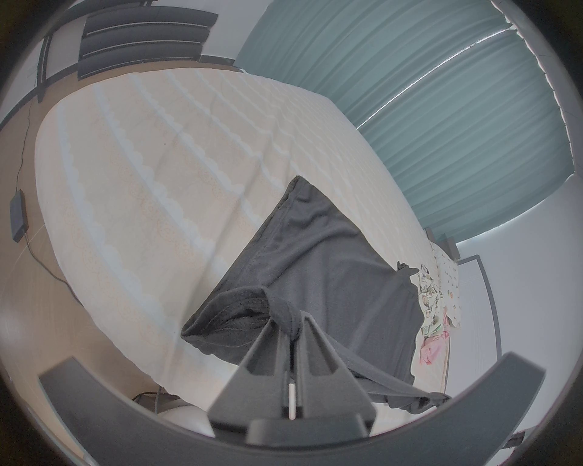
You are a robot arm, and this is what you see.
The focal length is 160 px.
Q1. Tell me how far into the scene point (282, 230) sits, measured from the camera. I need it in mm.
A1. 218 millimeters

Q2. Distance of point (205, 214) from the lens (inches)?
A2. 6.5 inches

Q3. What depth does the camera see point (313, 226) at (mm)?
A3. 260 millimeters

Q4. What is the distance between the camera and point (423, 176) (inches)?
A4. 47.7 inches

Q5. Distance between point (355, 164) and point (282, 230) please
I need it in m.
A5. 0.496 meters

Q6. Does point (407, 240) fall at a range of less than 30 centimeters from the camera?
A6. no

